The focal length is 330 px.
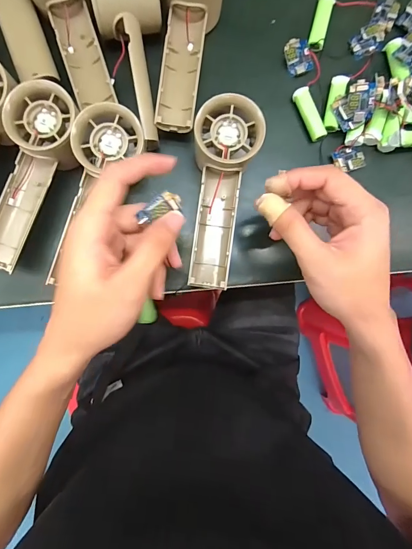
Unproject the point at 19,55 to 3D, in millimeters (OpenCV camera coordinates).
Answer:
(-164, -193, 276)

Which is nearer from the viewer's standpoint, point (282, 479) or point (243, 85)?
point (282, 479)

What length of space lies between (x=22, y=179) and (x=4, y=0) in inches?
6.28

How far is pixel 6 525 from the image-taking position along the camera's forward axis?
0.854 feet

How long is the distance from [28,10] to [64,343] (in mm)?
293

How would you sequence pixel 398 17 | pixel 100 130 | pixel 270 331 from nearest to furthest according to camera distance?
1. pixel 100 130
2. pixel 398 17
3. pixel 270 331

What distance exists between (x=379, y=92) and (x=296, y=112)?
0.233 ft

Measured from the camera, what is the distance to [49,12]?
0.273 metres

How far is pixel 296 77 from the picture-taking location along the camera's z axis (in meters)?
0.316

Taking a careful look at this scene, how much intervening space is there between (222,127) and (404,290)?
95.2cm

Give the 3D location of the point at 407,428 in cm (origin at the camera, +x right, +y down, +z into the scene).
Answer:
(15.8, 12.1, 26.7)

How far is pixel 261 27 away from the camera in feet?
1.051

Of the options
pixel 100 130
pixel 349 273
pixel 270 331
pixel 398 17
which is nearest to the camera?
pixel 349 273

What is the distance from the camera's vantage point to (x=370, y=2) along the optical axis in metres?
0.317

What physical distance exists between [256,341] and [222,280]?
24.9cm

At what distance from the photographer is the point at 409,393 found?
0.854 ft

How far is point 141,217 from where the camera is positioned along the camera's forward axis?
221mm

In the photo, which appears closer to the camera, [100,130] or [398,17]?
[100,130]

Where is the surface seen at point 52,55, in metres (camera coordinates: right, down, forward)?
(-0.136, -0.195, 0.280)

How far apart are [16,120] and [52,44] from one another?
3.28 inches

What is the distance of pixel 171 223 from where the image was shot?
21.5 centimetres

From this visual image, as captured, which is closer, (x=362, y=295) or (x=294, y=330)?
(x=362, y=295)

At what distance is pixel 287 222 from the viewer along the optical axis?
8.87 inches
